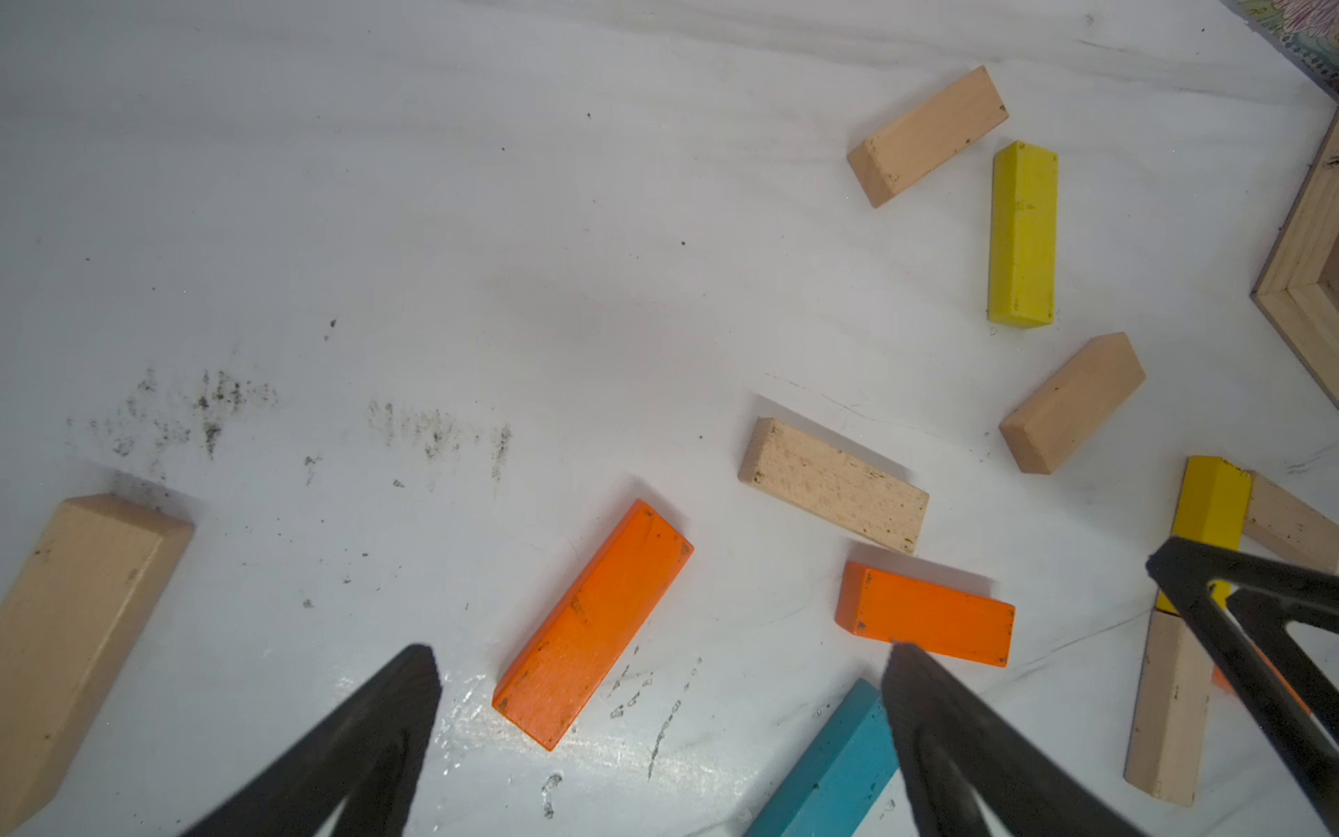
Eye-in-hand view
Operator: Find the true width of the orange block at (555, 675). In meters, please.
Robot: about 0.030 m
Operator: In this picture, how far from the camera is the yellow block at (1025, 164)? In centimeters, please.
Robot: about 24.7 cm
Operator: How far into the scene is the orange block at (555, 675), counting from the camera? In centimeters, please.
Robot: about 17.6 cm
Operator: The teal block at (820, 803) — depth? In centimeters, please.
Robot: about 19.8 cm
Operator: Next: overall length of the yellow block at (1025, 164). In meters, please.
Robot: about 0.091 m
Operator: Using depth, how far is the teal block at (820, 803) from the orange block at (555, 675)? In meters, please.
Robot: about 0.126 m
